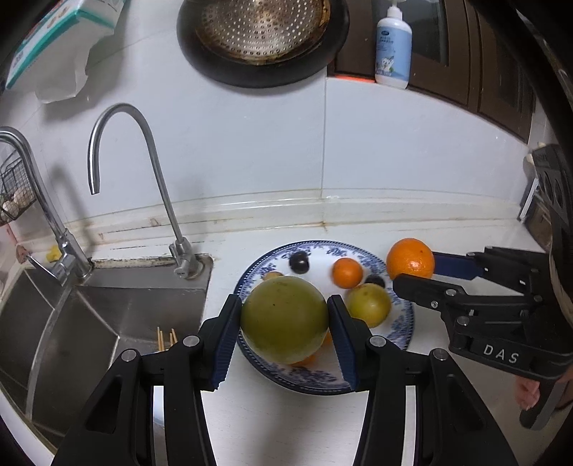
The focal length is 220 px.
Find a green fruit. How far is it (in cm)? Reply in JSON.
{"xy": [285, 313], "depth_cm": 9.5}
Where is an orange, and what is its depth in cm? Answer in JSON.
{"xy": [410, 256], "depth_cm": 14.0}
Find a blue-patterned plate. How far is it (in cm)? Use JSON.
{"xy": [321, 377], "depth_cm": 17.9}
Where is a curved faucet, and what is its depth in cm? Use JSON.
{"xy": [189, 267], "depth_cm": 30.9}
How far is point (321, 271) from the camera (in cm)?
29.4
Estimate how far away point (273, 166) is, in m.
0.33
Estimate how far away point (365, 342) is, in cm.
7.5
